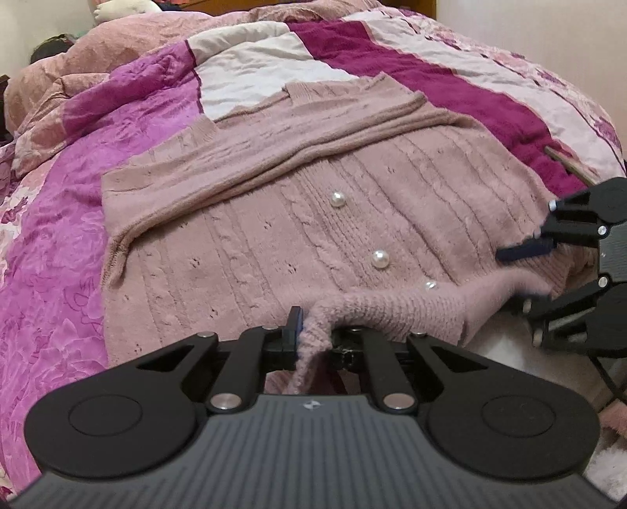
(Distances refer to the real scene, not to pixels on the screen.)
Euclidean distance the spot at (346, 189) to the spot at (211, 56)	65.8 cm.
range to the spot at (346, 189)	26.4 cm.
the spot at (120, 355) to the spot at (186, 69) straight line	73.7 cm.
